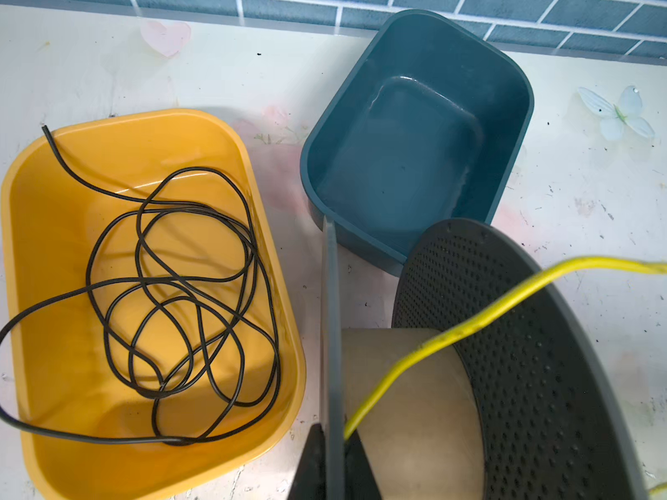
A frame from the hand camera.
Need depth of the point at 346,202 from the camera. Approx. 29.6 cm.
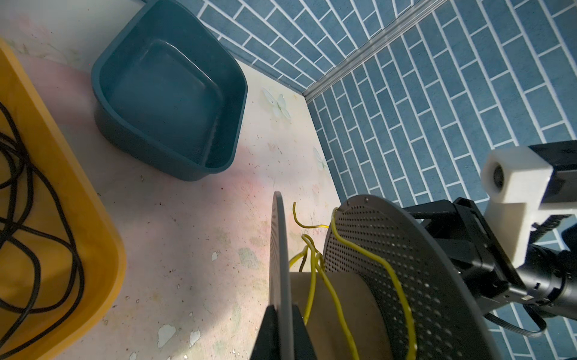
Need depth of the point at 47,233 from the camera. Approx. 18.1 cm.
